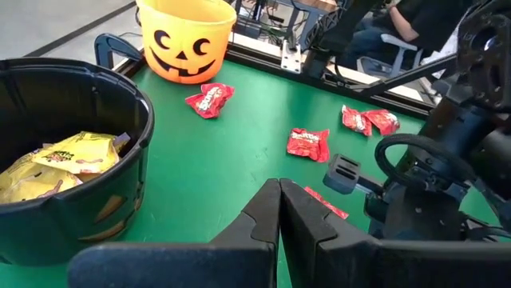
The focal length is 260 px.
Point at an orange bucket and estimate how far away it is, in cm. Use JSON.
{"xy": [185, 36], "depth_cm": 42.7}
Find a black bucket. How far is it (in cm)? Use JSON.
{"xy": [88, 95], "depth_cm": 28.3}
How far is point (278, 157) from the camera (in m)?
0.435
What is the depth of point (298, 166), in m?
0.431
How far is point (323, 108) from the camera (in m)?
0.582
